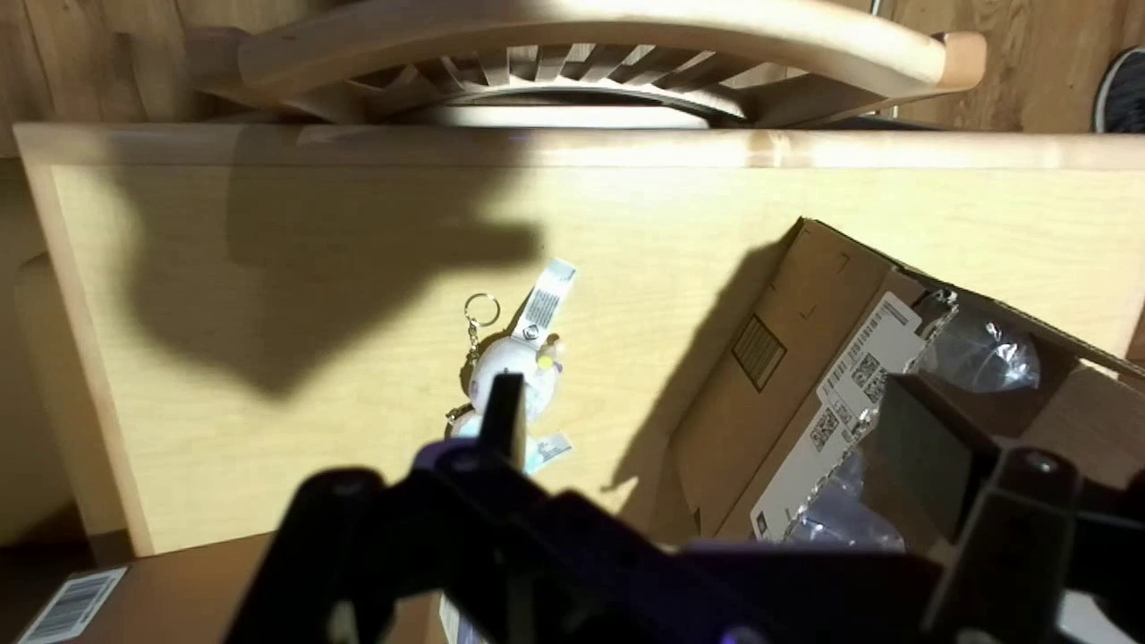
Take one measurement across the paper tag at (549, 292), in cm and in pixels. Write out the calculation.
Real size ~ 7.2 cm
Endpoints: (526, 341), (564, 262)
Apparent size = sqrt((564 - 526)**2 + (341 - 262)**2) = 88 px
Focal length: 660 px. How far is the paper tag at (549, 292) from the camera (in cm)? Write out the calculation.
Depth = focal length * real size / apparent size = 660 * 7.2 / 88 = 54.0 cm
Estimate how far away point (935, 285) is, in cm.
35.3
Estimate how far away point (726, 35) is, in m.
0.375
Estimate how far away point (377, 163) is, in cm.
47.1
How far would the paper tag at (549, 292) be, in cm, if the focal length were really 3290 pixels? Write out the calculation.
Depth = focal length * real size / apparent size = 3290 * 7.2 / 88 = 269.2 cm
